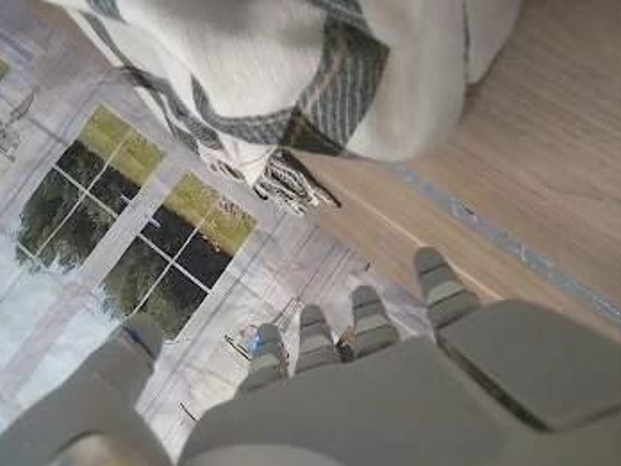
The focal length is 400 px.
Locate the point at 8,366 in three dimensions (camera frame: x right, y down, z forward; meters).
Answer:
(-0.461, 0.186, 0.531)

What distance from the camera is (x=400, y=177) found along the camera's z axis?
0.342 m

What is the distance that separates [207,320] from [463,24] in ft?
1.574

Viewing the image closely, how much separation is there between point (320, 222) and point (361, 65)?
0.368 m

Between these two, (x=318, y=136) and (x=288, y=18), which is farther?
(x=318, y=136)

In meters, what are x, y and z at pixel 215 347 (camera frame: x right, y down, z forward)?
(-0.139, 0.152, 0.549)

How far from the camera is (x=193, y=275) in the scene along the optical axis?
0.582 meters

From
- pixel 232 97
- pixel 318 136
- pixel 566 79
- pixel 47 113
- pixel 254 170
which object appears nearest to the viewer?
pixel 566 79

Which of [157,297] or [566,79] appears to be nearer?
[566,79]

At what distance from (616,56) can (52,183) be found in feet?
2.316

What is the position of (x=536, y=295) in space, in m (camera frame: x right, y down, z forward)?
(0.183, 0.050, 0.356)

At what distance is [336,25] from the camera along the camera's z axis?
0.681 feet

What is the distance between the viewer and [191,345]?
54.9 centimetres

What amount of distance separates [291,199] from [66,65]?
49.0cm

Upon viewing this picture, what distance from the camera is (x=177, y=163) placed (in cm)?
63.8

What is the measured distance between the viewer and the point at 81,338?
1.790 ft

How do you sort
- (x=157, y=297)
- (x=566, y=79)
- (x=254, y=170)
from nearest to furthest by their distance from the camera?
(x=566, y=79) < (x=254, y=170) < (x=157, y=297)

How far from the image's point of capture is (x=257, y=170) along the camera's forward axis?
414 mm

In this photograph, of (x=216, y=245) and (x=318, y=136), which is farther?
(x=216, y=245)

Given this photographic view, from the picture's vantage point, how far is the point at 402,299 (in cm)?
58.2

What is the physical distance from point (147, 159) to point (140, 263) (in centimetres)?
16.3

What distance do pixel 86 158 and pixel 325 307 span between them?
457 millimetres

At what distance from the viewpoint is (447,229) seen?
0.360 metres
